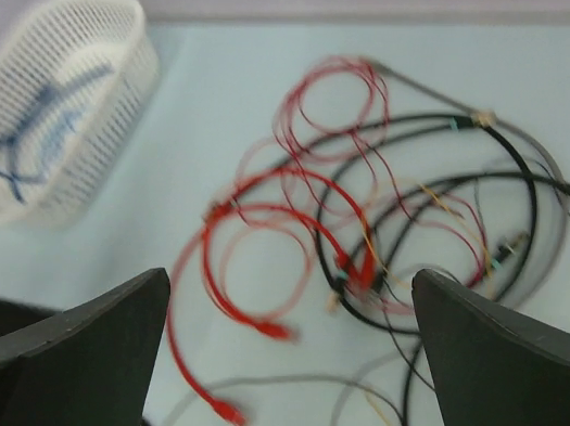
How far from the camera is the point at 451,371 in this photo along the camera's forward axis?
11.2cm

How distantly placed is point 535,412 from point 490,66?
0.485 m

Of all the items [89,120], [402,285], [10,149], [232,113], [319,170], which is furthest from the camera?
[10,149]

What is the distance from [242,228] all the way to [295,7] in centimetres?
33.3

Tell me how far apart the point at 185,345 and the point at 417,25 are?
0.468 m

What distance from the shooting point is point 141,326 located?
124mm

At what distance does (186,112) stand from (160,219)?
6.24 inches

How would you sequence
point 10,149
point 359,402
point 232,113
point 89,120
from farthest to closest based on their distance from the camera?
1. point 10,149
2. point 232,113
3. point 89,120
4. point 359,402

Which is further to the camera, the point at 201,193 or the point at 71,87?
the point at 71,87

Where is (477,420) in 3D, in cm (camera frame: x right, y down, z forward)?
(4.5, 4.9, 9.6)

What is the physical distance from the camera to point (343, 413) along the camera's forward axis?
1.226 ft

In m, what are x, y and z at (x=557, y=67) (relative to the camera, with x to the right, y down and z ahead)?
(0.291, -0.155, 0.450)

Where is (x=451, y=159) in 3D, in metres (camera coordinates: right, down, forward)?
(0.173, -0.055, 0.442)

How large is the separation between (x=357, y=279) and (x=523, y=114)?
0.809 feet

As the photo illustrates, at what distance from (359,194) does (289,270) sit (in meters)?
0.111

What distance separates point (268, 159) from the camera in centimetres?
51.1

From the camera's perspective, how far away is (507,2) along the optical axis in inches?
19.65

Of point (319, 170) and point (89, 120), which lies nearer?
point (319, 170)

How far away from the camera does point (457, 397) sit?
0.354 feet

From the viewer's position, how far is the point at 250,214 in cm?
48.8

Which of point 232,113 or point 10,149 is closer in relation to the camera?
point 232,113

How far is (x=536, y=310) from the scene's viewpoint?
360 mm

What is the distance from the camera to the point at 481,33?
496 mm
